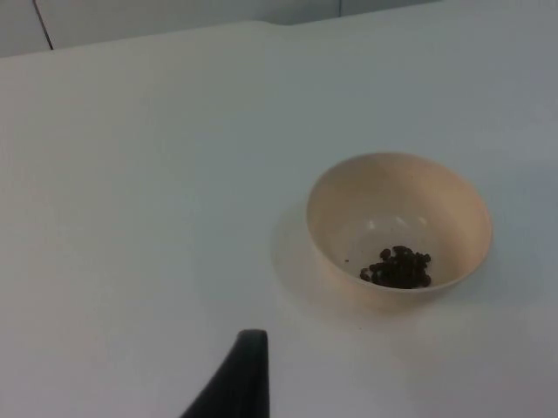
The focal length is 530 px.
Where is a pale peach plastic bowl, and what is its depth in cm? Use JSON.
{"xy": [377, 202], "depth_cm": 49.8}
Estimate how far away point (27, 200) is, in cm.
52.7
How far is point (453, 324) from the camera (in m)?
0.442
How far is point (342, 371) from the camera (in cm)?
41.6
